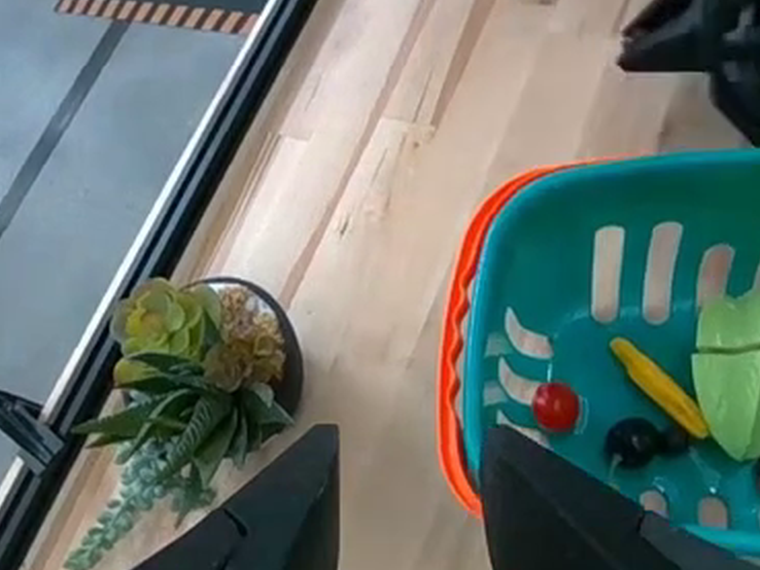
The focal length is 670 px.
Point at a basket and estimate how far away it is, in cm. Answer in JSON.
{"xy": [509, 276], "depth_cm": 32.6}
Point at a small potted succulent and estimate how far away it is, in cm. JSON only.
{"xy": [192, 359], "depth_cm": 32.4}
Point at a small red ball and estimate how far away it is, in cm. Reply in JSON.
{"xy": [557, 404], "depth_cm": 33.9}
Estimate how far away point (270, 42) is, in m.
0.502
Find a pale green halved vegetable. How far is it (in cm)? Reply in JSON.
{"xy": [752, 369], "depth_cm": 29.9}
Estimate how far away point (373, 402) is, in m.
0.388
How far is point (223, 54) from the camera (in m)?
1.761
